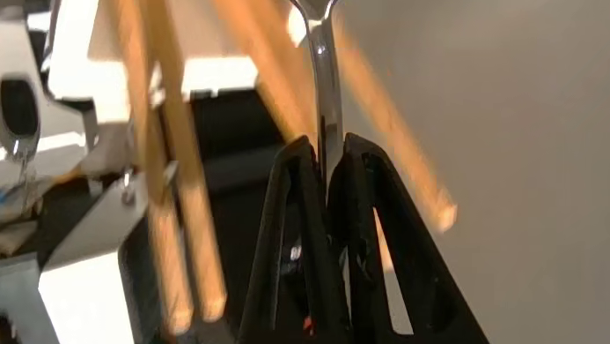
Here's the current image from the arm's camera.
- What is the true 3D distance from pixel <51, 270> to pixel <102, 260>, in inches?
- 1.2 in
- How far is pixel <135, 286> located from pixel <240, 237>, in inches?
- 3.2 in
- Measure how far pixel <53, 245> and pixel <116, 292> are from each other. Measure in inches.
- 2.2 in
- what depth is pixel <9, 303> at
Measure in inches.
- 14.3 in
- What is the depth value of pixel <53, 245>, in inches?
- 14.0 in
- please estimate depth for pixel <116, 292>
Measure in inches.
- 15.2 in
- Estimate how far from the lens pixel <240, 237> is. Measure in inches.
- 15.4 in
